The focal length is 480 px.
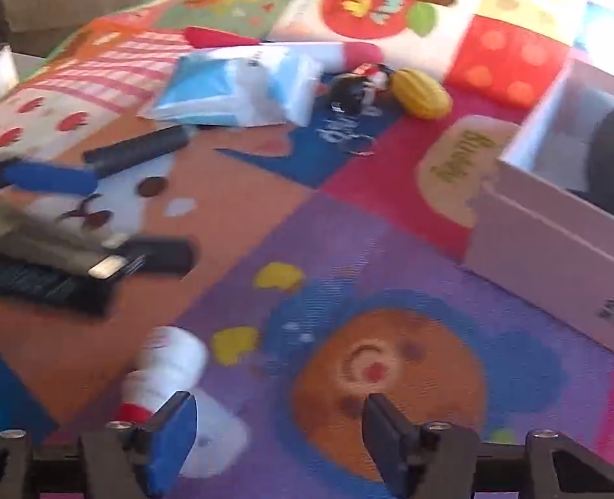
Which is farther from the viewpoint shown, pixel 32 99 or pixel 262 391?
pixel 32 99

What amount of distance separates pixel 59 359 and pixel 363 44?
34.4 centimetres

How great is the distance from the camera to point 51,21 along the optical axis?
1.497 m

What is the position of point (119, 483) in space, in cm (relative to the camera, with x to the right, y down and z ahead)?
(-3.0, 3.8, 6.8)

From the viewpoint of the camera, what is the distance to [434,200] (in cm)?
28.6

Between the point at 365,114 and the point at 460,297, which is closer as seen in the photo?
the point at 460,297

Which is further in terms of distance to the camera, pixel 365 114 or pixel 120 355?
pixel 365 114

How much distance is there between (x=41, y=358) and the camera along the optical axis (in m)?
0.206

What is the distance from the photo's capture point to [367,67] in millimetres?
364

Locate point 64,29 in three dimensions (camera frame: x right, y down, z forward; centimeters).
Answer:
(-86.1, -82.0, 148.0)

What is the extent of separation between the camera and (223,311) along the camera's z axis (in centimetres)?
22.8

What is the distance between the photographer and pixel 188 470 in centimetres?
17.1

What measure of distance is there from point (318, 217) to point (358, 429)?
128 mm

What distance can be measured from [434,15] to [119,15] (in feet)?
1.480

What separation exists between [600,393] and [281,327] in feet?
0.511

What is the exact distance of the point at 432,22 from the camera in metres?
0.422

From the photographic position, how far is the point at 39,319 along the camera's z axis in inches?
8.80
